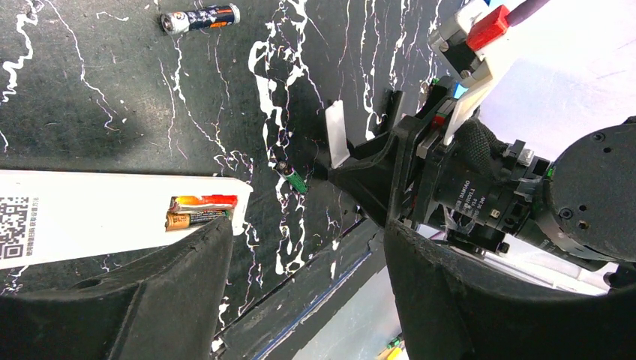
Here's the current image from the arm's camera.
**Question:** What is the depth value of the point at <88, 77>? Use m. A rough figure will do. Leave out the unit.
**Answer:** 0.14

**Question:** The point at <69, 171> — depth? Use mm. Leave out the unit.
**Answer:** 148

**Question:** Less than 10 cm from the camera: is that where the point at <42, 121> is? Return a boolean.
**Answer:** False

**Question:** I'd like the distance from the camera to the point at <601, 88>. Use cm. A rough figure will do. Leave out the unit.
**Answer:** 55

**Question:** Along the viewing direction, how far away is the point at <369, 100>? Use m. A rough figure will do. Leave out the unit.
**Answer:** 0.33

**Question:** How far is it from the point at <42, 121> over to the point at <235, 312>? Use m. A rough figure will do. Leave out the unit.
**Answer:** 0.20

